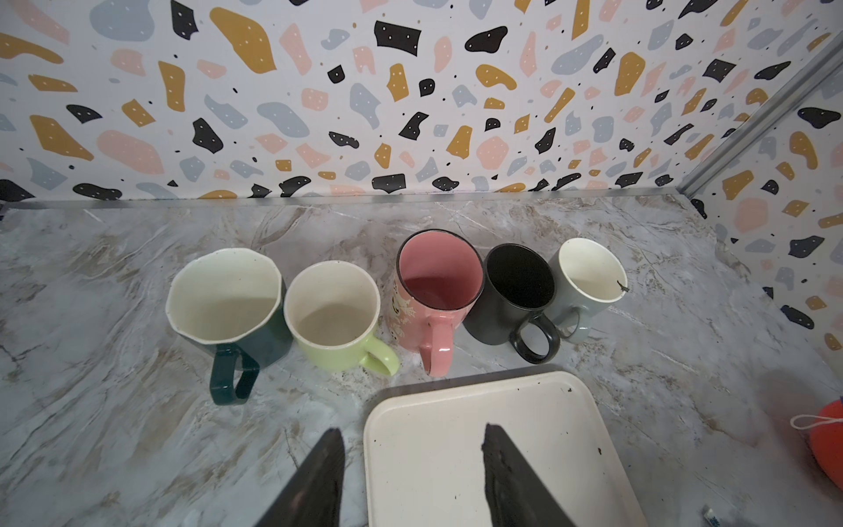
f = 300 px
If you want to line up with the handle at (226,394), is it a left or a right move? Left for the handle at (226,394).
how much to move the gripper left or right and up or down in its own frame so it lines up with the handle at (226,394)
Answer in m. Aligning the claw with the handle at (226,394) in gripper coordinates takes 0.141 m to the left and 0.086 m down.
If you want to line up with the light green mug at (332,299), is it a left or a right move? Left for the light green mug at (332,299).
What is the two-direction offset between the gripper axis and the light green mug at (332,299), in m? Move 0.088 m to the left and 0.076 m down.
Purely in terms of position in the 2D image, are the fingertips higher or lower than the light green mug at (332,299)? In the 2D image, the fingertips appear lower than the light green mug at (332,299).
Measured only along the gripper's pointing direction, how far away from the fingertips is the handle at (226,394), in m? 0.103 m more.
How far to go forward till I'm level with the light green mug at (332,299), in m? I'd say 0.216 m.
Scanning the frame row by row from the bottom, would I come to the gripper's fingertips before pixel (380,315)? Yes.
